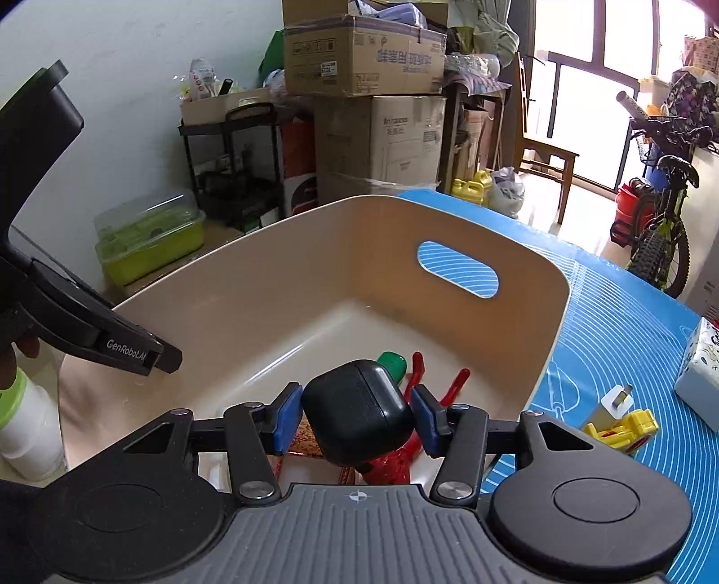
**Question:** From where this photo was taken, how far away is the white plug at (614, 402) (cm)?
**Answer:** 20.5

**Question:** What's the distance to the blue mat at (629, 324) from the camera position (cm)?
**Answer:** 34.3

**Question:** Give me the range from the camera to the yellow toy at (629, 429). Measure in cm.
**Answer:** 19.4

**Question:** What's the depth of point (380, 405) in this frame (cm)?
**Answer:** 11.8

**Question:** Estimate depth: the beige bin at (315, 252). Measure in cm.
**Answer:** 28.5

**Question:** Compute the norm of the vector from the blue mat at (629, 324) to the beige bin at (315, 252). Measure in cm.
**Answer:** 40.9

**Question:** Compute the depth of point (461, 322) in camera coordinates. Measure in cm.
**Answer:** 29.6

